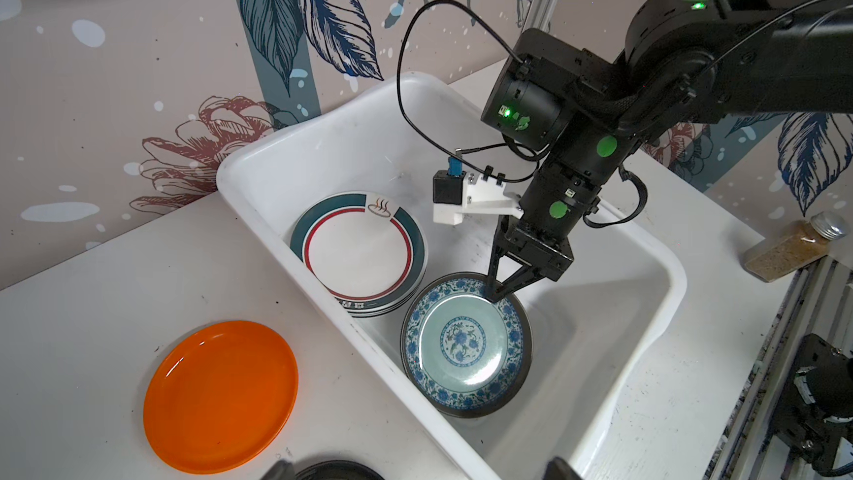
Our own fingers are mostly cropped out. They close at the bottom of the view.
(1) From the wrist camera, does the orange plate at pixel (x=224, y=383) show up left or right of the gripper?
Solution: Left.
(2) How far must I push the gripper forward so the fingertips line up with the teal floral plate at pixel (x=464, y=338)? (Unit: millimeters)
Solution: Approximately 258 millimeters.
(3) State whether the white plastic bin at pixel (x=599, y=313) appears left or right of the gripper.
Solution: Right.
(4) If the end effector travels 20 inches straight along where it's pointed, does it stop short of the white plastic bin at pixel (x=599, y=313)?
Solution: No.
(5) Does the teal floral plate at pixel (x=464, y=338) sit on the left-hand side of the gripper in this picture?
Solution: No.
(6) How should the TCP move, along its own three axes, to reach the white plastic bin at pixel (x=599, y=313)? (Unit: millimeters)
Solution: Right 240 millimeters, down 139 millimeters, forward 305 millimeters.
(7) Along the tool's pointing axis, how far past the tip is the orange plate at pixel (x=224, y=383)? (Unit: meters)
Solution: Approximately 0.229 meters.
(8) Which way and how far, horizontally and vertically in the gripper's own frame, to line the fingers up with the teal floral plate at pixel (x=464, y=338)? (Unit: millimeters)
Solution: Right 59 millimeters, down 140 millimeters.
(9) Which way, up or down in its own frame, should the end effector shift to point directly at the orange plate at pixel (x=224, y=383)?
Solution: Down.
